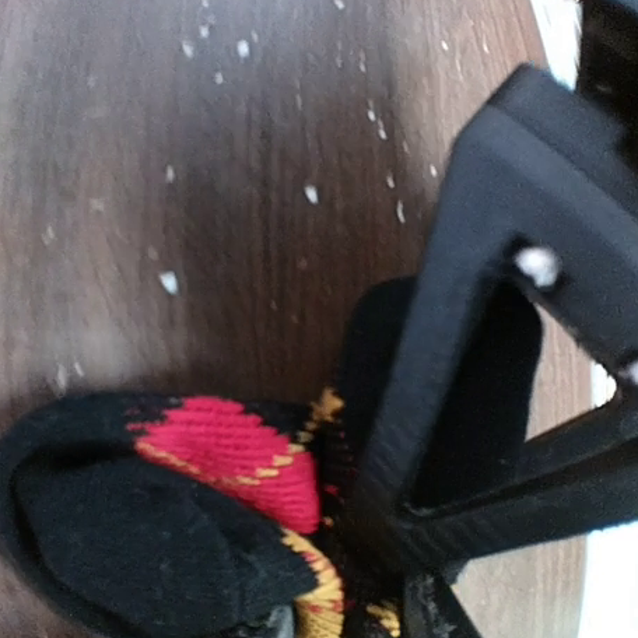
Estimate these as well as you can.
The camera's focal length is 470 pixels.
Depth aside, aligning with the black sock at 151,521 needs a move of 3.0 cm to the left and 3.4 cm up.
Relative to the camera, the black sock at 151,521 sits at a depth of 6.3 cm.
